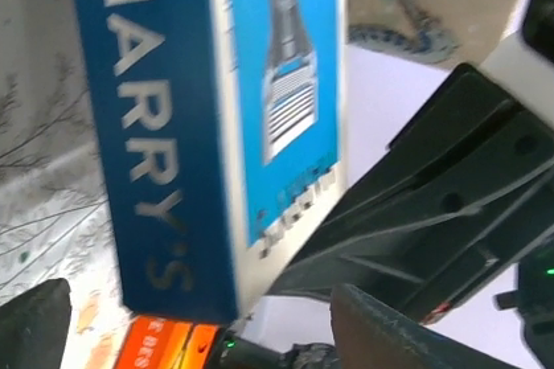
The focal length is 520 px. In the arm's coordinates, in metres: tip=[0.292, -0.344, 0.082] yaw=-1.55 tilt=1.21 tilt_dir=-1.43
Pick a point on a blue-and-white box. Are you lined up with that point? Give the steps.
Blue-and-white box: pixel (209, 8)
Going straight down, the gripper lands at: (15, 237)
Gap right in the image ≈ 0.006 m
Gap up in the image ≈ 0.079 m
Image right, in the arm's axes = (cos(yaw), sin(yaw)) = (cos(-1.55), sin(-1.55)) = (0.021, -1.000)
Image up, in the arm's axes = (-sin(yaw), cos(yaw)) = (1.000, 0.021)
Move = gap right × image right + gap up × image up = 0.006 × (0.021, -1.000) + 0.079 × (1.000, 0.021) = (0.079, -0.004) m
Target = tip + move = (0.292, -0.344) + (0.079, -0.004) = (0.371, -0.348) m
Distance to move = √(0.079² + (-0.004)²) = 0.079 m
Lined up (within 0.02 m)? 0.079 ≥ 0.02, so no
